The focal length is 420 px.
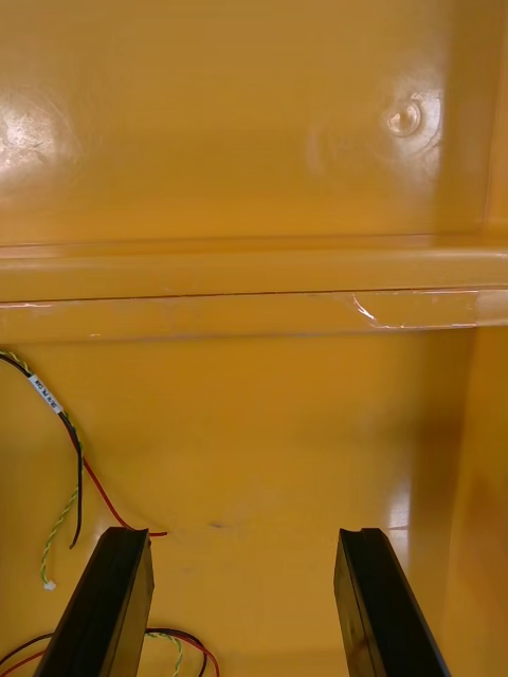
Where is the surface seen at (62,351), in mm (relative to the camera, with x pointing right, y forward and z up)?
(-96, 219, -7)

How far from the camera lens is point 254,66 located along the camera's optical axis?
19.2 centimetres

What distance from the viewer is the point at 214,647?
26.9 centimetres

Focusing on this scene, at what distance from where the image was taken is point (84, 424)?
0.752 ft

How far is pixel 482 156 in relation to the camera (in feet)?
0.682

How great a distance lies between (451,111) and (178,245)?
0.488 feet

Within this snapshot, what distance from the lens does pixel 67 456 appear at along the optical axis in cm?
23.3

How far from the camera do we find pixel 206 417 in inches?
9.13

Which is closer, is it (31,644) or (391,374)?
(391,374)

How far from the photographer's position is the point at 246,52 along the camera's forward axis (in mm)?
191

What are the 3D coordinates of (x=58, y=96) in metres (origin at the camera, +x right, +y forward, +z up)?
(-0.086, 0.191, 0.112)

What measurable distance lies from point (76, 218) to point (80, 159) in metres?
0.028

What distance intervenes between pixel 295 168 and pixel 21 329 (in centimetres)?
14.3

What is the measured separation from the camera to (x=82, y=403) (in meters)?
0.226

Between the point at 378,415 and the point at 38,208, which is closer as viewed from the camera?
the point at 38,208

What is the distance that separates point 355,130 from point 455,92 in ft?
0.171

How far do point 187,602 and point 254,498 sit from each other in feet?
0.276

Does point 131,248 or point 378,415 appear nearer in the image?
point 131,248

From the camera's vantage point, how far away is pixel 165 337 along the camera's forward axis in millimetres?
155

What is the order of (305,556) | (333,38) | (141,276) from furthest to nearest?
(305,556), (333,38), (141,276)

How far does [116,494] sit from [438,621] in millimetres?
228

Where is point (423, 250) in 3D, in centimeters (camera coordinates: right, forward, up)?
(6.6, 15.4, 3.3)

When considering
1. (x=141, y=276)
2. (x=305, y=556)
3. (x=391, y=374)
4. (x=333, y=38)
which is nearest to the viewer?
(x=141, y=276)
